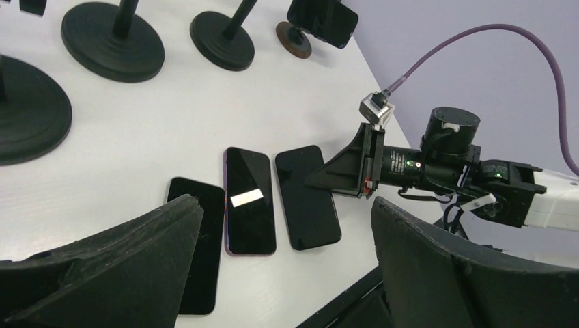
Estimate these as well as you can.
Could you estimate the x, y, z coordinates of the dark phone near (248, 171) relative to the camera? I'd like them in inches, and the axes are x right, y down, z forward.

(-2.5, 0.2, 16.2)

